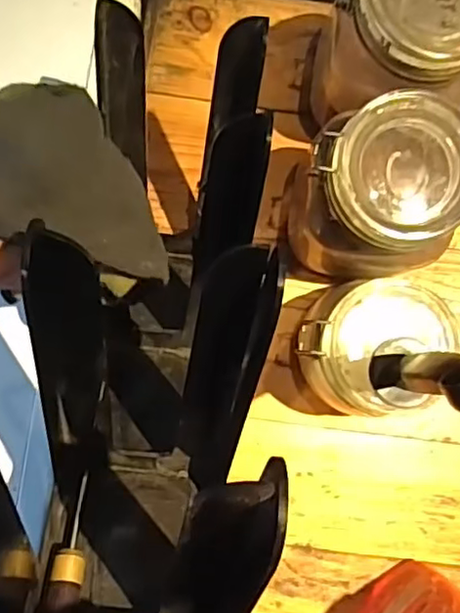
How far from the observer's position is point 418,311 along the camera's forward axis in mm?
441

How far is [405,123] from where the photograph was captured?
40.5 centimetres

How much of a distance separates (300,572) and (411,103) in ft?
1.209

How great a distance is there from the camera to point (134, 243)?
0.327 m

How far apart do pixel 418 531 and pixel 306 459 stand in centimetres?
11.3

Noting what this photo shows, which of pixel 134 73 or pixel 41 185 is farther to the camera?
pixel 134 73

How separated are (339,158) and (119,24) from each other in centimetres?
15.3

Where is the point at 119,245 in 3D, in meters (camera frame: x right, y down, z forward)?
(-0.055, -0.030, 0.319)

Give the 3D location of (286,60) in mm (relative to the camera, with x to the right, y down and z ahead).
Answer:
(47, -208, 554)

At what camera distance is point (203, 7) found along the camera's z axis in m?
0.550

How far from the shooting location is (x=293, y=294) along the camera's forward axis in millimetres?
542

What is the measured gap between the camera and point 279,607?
0.516 meters

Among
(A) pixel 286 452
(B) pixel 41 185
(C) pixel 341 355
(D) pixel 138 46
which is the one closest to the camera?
(B) pixel 41 185

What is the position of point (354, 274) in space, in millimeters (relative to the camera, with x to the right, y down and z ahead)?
(101, -26, 527)

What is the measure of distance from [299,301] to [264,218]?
77mm

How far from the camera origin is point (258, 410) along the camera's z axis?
52.8 centimetres

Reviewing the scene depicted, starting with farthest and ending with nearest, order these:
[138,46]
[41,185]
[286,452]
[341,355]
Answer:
[286,452] → [341,355] → [138,46] → [41,185]

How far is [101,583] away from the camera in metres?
0.353

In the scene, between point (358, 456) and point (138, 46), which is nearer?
point (138, 46)

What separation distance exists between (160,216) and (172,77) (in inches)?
4.61

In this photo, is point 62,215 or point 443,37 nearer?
point 62,215

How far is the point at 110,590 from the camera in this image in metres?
0.352

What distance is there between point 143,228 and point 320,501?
30.7 centimetres
